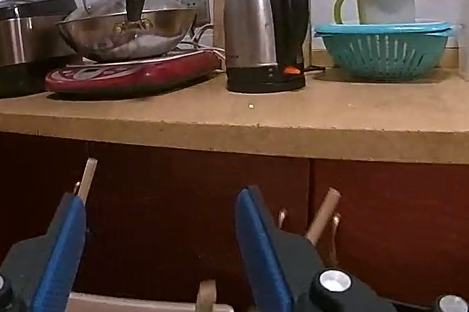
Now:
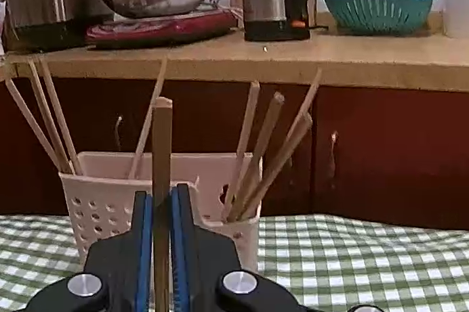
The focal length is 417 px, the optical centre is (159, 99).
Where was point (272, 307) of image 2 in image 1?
on the gripper
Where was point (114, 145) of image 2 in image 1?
hidden
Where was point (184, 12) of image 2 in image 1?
[157, 54]
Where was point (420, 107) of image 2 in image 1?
[447, 184]
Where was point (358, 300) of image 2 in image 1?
out of view
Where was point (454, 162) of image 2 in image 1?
out of view
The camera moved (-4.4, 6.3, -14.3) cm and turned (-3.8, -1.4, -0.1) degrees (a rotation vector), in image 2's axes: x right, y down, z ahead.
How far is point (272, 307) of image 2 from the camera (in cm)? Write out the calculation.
Same point in image 1: it moves with the camera, so can't triangulate
Depth ≈ 6.7 cm
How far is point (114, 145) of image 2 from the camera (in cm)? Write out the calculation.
Same point in image 1: hidden, so can't triangulate
Depth ≈ 89.7 cm
